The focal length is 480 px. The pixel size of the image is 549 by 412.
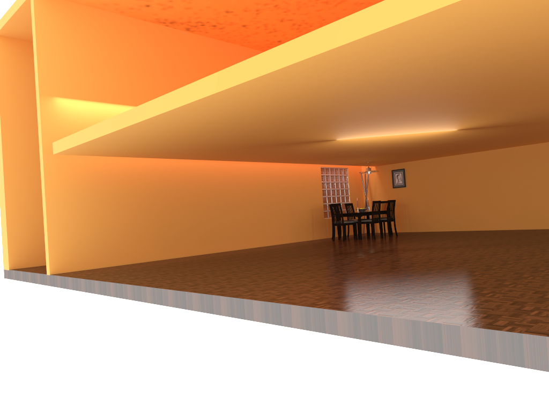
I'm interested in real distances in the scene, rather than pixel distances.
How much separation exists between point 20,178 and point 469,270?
25.4 ft

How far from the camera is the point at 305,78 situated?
3.73 m

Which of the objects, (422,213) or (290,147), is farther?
(422,213)

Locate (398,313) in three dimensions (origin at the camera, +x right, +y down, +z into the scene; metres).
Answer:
(0.77, 0.67, 2.94)

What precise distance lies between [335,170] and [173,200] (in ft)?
15.6

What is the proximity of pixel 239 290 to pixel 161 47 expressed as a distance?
5.82m

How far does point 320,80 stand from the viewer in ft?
12.5

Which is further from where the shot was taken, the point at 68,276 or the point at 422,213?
the point at 422,213

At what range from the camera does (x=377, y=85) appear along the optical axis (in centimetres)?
409

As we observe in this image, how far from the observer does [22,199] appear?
864cm

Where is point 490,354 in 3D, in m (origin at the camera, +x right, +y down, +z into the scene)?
(1.11, 0.76, 2.44)

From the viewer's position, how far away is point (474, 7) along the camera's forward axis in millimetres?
2586

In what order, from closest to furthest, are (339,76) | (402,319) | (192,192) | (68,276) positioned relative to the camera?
(402,319), (339,76), (68,276), (192,192)

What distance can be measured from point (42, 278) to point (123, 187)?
1863 millimetres

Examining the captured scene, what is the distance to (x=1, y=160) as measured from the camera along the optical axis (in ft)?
27.9

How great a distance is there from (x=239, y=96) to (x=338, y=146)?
3.95 m

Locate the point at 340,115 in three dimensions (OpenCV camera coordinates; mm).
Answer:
(734, -1010, 5316)

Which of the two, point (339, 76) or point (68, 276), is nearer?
point (339, 76)

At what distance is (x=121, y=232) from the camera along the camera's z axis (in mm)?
7800

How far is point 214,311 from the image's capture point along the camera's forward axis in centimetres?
413

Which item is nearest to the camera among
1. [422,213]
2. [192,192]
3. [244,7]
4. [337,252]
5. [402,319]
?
[402,319]

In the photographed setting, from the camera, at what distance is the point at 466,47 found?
3.25m

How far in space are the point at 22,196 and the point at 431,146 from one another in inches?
298
